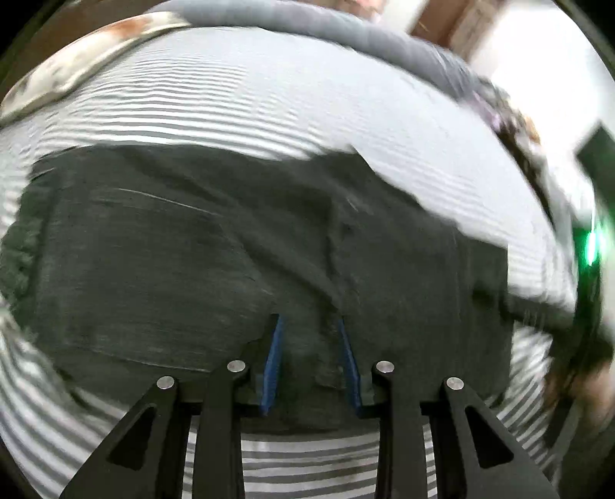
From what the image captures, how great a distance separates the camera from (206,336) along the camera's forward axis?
0.13 meters

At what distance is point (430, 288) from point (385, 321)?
59 mm

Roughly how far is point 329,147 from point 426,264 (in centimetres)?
16.1

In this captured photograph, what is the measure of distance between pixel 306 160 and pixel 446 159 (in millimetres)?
290

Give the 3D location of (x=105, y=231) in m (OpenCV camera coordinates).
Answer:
(-0.161, -0.022, 0.135)

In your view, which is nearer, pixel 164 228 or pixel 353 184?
pixel 164 228

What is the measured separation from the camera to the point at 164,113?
0.20m

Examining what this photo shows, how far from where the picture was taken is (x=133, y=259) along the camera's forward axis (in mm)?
136

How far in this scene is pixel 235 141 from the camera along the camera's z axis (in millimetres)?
206

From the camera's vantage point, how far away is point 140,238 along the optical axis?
14.2 centimetres

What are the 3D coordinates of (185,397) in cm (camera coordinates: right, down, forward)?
(-4.0, 4.5, 6.0)

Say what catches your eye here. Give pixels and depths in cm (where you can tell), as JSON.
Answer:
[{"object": "striped sheet", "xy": [268, 100], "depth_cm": 26.0}, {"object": "dark pants", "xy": [246, 245], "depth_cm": 15.9}, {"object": "green light", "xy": [593, 241]}]

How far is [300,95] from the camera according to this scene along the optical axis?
288 mm

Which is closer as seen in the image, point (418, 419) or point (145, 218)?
point (418, 419)

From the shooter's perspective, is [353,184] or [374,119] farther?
[374,119]

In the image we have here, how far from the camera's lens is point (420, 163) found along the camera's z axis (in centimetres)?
29.8

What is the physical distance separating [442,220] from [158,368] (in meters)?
0.31

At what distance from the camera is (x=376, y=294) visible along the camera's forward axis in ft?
0.55
